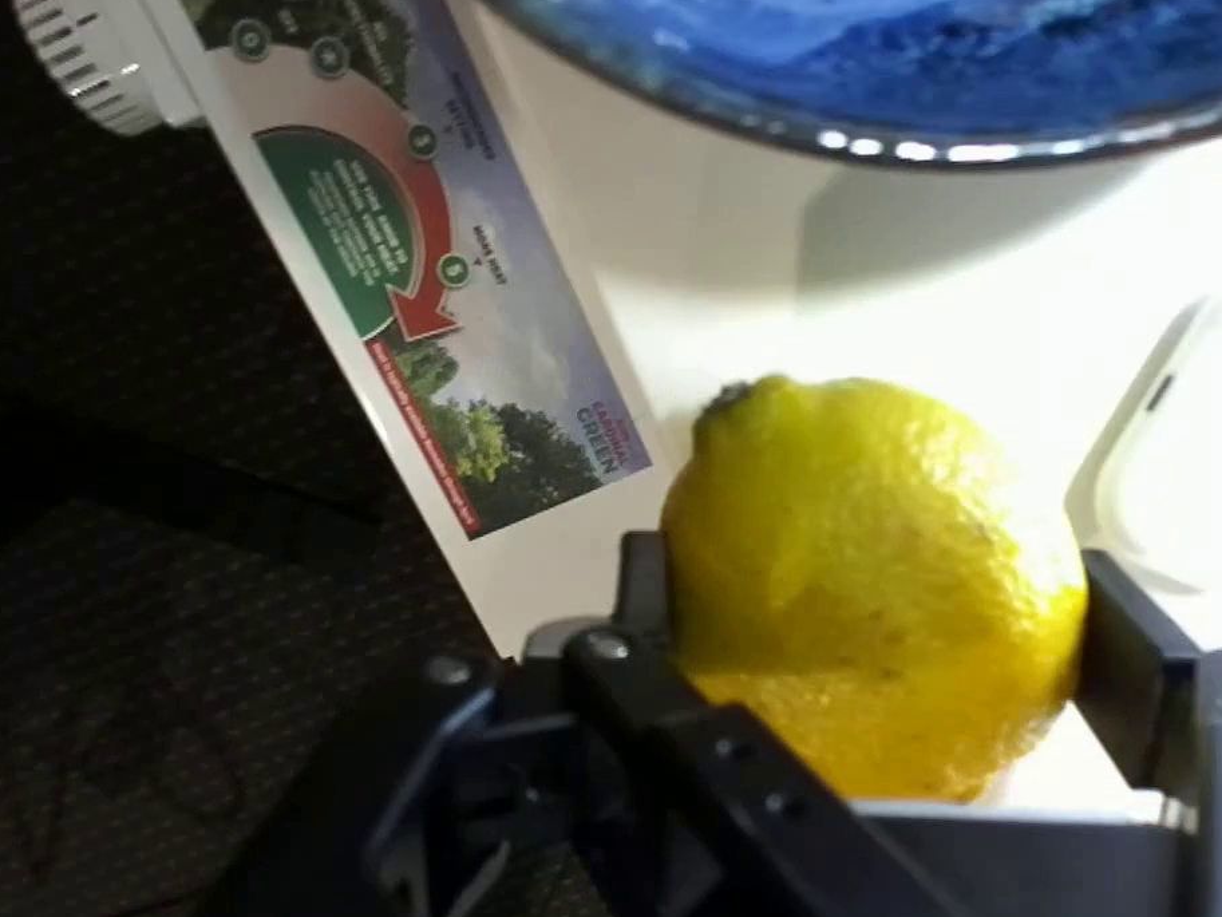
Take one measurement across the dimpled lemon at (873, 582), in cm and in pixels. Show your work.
Actual size ~ 6.7 cm
Edges: (692, 452), (1057, 715)
Size in the image = sqrt((1057 - 692)**2 + (715 - 452)**2) = 450 px
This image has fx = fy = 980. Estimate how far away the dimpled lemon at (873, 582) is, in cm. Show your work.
Distance = focal length * actual size / size in the image = 980 * 6.7 / 450 = 14.6 cm
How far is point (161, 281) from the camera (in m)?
0.943
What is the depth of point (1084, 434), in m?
0.208
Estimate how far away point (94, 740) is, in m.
1.123
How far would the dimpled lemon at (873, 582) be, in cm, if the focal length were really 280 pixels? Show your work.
Distance = focal length * actual size / size in the image = 280 * 6.7 / 450 = 4.2 cm
